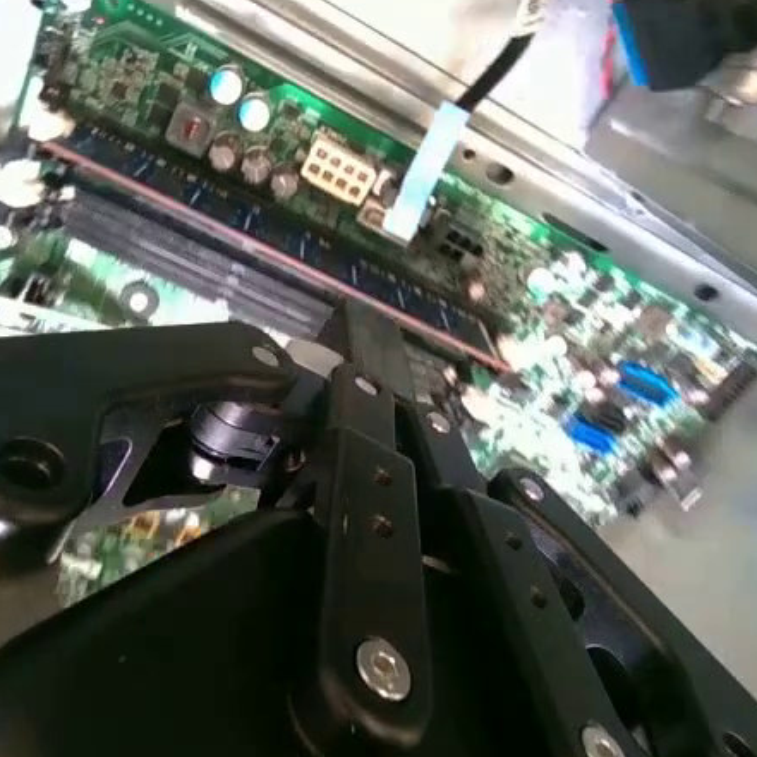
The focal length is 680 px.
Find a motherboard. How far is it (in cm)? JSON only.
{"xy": [213, 193], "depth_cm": 17.9}
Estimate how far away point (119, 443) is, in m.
0.09
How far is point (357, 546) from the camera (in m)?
0.08
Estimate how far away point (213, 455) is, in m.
0.11
